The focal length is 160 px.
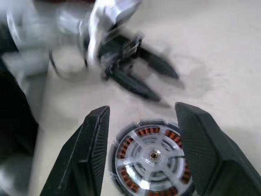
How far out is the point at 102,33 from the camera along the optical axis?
196 millimetres

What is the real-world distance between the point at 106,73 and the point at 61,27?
0.102m

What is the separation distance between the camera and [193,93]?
236mm

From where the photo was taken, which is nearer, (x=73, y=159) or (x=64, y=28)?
(x=73, y=159)

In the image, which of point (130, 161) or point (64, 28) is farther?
point (64, 28)

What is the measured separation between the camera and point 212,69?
0.255 m

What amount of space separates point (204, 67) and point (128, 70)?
13.1 centimetres

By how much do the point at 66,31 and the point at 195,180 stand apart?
246mm

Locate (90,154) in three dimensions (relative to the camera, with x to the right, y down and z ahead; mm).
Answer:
(-15, 22, 62)

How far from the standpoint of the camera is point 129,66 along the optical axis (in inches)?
9.46

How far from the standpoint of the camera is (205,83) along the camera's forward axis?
0.240 metres

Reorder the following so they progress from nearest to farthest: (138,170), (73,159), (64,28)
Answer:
(73,159)
(138,170)
(64,28)

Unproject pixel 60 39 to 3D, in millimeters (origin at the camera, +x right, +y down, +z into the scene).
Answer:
(-112, -95, 260)

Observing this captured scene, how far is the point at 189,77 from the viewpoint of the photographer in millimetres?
253

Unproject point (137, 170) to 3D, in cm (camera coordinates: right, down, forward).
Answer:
(0.9, 7.5, 16.5)

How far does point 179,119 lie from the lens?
0.329 feet

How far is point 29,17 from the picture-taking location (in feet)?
0.765

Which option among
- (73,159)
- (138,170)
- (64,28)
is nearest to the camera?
(73,159)

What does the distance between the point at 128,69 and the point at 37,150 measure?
185mm

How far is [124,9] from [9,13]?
0.576 ft

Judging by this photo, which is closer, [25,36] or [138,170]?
[138,170]

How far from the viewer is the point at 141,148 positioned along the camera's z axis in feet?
0.572

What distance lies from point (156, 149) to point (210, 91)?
0.126 meters
